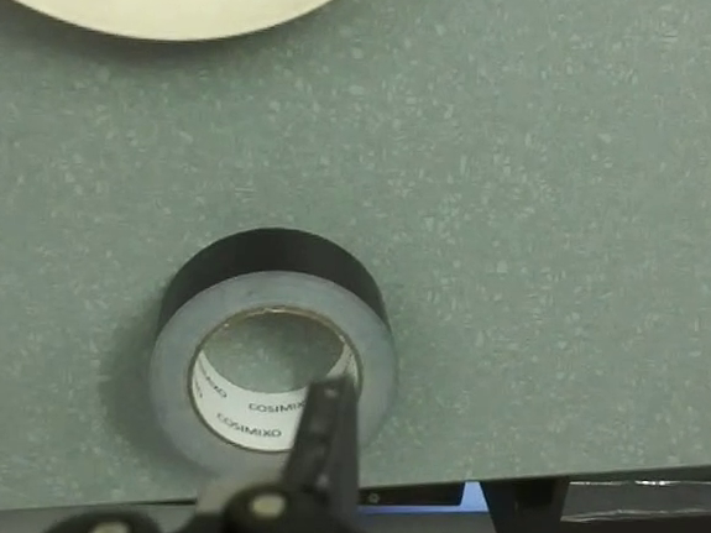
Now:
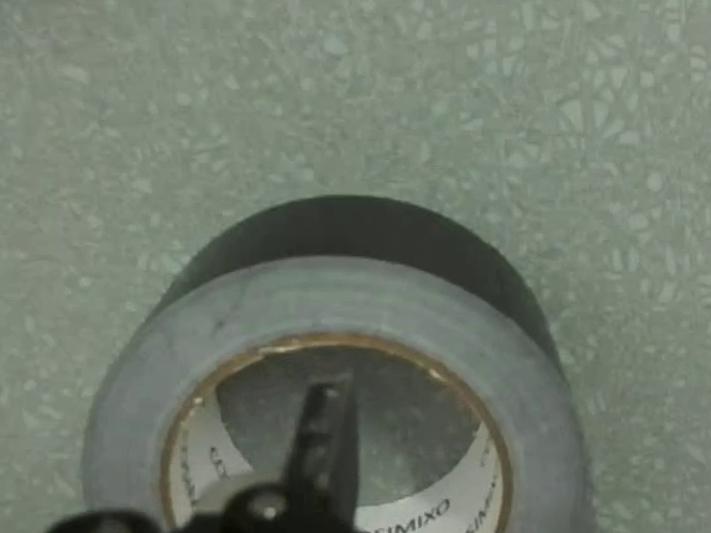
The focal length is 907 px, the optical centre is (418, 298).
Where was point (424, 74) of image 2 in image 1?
[364, 186]
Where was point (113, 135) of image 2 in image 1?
[194, 171]
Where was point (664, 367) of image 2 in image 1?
[436, 354]
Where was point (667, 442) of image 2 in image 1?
[427, 391]
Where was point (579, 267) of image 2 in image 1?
[410, 295]
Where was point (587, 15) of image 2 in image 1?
[448, 181]
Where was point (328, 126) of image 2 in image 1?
[308, 197]
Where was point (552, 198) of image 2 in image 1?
[406, 259]
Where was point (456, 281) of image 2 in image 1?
[363, 298]
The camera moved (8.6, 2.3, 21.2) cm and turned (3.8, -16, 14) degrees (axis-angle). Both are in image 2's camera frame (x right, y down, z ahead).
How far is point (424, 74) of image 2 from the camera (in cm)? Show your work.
Match in image 1: (364, 186)
Lens distortion: small
With the camera's turn undone = (364, 186) rotated by (-3.8, 16, -14) degrees = (599, 230)
Parallax in x = 599 - 424 = 175 px
Pixels from centre = 599 - 418 = 181 px
Depth = (focal length * move right - pixels from centre * move ahead) / parallax = (907 * 8.6 - 181 * 21.2) / 175 = (7800.2 - 3837.2) / 175 = 3963 / 175 = 22.6 cm
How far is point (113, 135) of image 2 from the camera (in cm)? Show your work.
Match in image 1: (194, 171)
Lens distortion: small
With the camera's turn undone = (194, 171) rotated by (-3.8, 16, -14) degrees = (434, 260)
Parallax in x = 434 - 113 = 321 px
Pixels from centre = 434 - 418 = 16 px
Depth = (focal length * move right - pixels from centre * move ahead) / parallax = (907 * 8.6 - 16 * 21.2) / 321 = (7800.2 - 339.2) / 321 = 7461 / 321 = 23.2 cm
